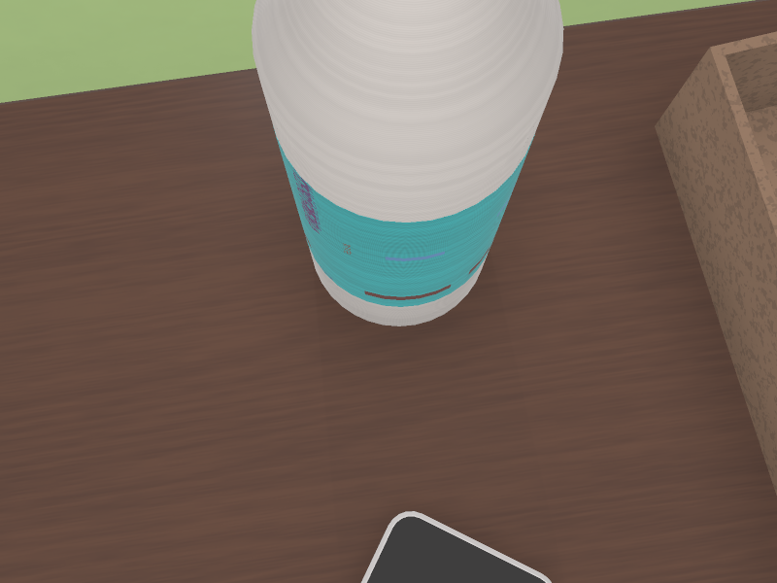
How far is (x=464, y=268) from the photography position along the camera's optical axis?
340 mm

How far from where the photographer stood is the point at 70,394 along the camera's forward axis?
1.313 ft

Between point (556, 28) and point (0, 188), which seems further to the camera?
point (0, 188)

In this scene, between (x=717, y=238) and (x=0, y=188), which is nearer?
(x=717, y=238)

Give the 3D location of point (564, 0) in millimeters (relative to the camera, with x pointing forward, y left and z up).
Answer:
(1057, -194, 320)

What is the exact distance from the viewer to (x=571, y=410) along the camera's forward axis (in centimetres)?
39.9

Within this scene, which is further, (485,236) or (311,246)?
(311,246)

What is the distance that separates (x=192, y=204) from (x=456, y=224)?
180 millimetres

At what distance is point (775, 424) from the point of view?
376mm

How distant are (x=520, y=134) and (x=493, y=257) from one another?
0.187 m

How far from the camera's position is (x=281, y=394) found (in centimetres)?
40.0

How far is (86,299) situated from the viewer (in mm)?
409

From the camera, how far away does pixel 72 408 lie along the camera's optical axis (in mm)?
399

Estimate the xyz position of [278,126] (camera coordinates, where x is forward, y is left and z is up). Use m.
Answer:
(0.243, 0.028, 0.042)

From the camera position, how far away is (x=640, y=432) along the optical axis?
1.303ft

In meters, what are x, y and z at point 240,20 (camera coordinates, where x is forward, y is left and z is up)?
(0.997, 0.154, 0.281)

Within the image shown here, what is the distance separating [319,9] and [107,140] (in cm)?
25.3

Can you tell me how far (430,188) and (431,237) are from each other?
0.045 m

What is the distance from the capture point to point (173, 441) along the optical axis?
15.59 inches

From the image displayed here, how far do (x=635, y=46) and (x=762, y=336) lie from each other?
0.487ft

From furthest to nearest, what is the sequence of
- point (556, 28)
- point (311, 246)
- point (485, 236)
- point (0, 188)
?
point (0, 188)
point (311, 246)
point (485, 236)
point (556, 28)

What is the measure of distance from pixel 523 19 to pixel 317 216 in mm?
104

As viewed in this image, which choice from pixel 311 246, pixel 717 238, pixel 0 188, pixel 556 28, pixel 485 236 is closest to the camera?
pixel 556 28
